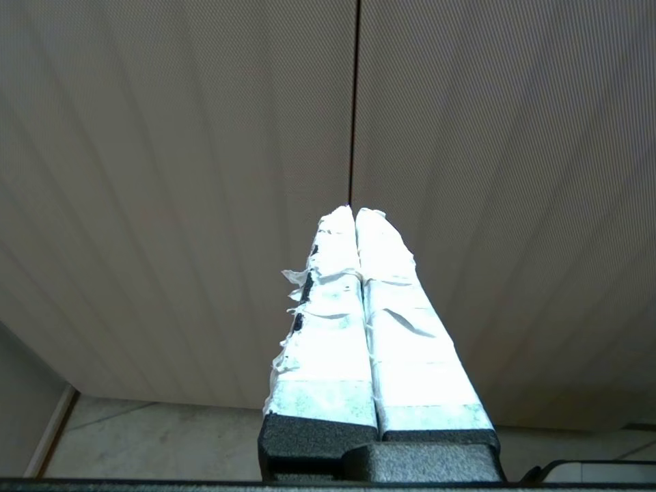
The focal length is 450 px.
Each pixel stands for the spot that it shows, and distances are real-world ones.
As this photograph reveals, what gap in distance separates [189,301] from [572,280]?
37.2 centimetres

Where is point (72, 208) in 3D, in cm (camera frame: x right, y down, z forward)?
(-21.6, -3.2, 37.0)

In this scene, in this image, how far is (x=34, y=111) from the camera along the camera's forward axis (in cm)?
29.9

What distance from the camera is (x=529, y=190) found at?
32.2cm

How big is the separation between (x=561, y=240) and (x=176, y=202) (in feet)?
1.018

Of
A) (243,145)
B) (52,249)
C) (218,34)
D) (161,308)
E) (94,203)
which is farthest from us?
(161,308)

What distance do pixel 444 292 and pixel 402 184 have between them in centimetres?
14.6

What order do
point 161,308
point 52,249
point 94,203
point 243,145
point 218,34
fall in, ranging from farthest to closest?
point 161,308 → point 52,249 → point 94,203 → point 243,145 → point 218,34

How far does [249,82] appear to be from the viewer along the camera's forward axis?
270 millimetres

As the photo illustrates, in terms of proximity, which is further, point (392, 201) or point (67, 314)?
point (67, 314)

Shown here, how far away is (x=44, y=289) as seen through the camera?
47.6cm

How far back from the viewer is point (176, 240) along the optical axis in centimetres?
39.2

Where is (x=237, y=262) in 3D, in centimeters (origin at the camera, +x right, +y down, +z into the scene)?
(-8.4, 1.6, 40.9)

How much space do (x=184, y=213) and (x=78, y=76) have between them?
4.94 inches

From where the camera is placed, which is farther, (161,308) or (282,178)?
(161,308)

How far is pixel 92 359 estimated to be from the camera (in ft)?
2.004

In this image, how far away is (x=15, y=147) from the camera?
325 mm

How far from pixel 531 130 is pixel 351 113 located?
114 millimetres

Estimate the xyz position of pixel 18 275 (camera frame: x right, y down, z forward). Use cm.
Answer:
(-32.7, 3.1, 45.9)

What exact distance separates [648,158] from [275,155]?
24.8 cm

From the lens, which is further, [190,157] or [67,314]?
[67,314]

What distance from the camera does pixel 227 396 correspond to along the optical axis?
0.674 metres

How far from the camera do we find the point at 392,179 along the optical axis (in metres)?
0.321
